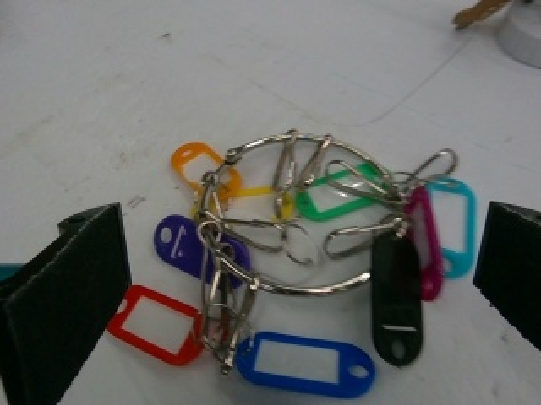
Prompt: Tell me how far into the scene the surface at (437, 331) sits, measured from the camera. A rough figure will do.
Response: Approx. 14 cm.

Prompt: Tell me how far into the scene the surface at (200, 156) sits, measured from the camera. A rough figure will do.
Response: Approx. 19 cm.

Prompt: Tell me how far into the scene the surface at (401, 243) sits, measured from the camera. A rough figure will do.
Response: Approx. 14 cm.

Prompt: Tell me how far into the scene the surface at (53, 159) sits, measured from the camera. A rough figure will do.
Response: Approx. 20 cm.

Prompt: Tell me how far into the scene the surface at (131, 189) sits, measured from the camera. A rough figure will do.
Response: Approx. 18 cm.

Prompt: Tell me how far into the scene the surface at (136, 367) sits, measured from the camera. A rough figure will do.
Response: Approx. 14 cm.

